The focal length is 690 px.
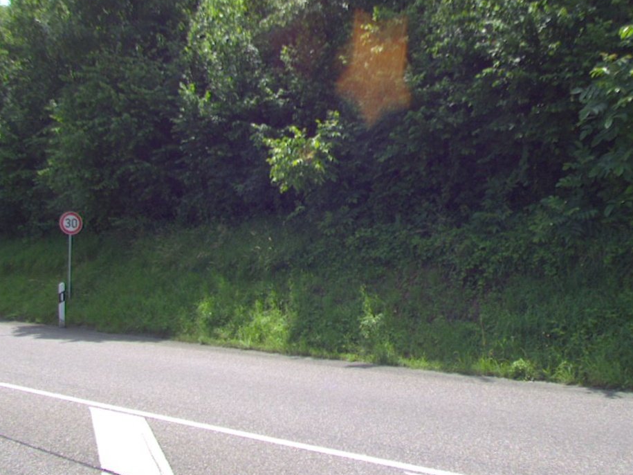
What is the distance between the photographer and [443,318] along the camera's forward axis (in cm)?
1157

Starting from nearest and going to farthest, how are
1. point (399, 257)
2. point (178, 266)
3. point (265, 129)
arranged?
1. point (399, 257)
2. point (265, 129)
3. point (178, 266)

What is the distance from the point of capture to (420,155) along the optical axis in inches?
522

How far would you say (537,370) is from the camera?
948cm

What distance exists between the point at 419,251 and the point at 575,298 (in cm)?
327

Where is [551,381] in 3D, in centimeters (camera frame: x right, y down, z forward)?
(322, 192, 940)

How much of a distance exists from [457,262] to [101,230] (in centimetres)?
1433

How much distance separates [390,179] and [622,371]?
6896 millimetres

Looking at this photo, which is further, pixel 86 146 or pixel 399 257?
pixel 86 146

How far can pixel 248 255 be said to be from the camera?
50.9 ft

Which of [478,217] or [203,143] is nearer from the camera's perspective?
[478,217]

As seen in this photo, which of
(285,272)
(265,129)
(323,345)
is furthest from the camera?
(265,129)

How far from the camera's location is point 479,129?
42.2 feet

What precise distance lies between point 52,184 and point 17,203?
4.23 metres

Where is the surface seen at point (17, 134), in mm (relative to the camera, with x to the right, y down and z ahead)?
(-10244, -3420, 23694)

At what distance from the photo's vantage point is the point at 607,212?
36.5 ft

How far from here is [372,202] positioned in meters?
14.5

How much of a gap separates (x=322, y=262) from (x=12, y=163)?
14.1 m

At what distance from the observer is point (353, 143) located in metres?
14.9

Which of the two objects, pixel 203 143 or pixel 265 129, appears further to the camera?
pixel 203 143

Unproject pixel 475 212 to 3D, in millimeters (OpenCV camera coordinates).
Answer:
(3107, -460, 13519)

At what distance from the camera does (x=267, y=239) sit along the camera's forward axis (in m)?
16.3

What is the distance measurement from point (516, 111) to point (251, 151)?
7.33m
